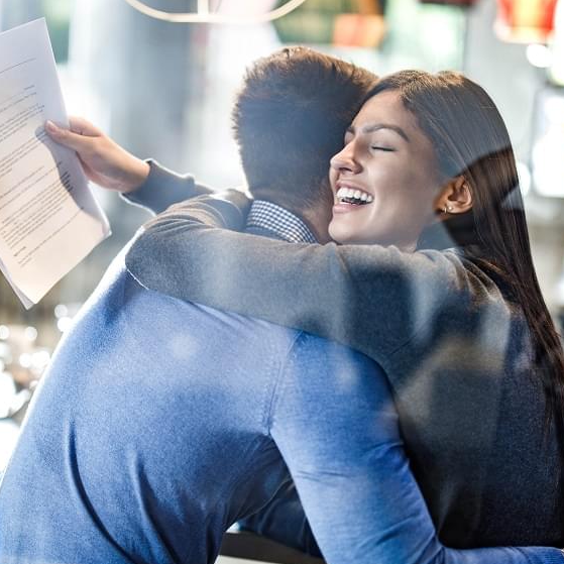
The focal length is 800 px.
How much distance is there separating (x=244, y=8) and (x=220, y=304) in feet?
2.97

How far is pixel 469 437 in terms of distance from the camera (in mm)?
871

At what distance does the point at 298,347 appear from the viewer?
2.66 ft

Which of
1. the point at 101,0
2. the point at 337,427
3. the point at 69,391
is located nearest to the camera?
the point at 337,427

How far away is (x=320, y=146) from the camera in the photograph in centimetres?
94

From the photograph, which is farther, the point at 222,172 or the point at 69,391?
the point at 222,172

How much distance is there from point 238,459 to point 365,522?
0.54ft

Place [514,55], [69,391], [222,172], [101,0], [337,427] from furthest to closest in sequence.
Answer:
[101,0] → [514,55] → [222,172] → [69,391] → [337,427]

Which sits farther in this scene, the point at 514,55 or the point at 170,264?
the point at 514,55

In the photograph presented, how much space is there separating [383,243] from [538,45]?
1489 millimetres

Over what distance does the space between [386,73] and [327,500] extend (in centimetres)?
48

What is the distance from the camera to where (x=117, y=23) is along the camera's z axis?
3.06m

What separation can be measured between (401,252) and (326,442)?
0.68ft

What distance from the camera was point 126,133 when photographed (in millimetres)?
1300

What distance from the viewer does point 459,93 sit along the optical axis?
864mm

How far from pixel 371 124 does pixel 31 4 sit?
2.29 feet

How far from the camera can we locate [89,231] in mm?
1113

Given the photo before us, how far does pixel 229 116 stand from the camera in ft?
3.55

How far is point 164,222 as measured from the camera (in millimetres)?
895

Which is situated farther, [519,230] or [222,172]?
[222,172]

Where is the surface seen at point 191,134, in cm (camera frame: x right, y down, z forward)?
(-16, -25, 138)

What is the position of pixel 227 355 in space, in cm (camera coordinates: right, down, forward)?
(-6, 8, 85)

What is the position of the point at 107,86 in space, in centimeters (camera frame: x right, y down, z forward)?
(-45, -51, 209)
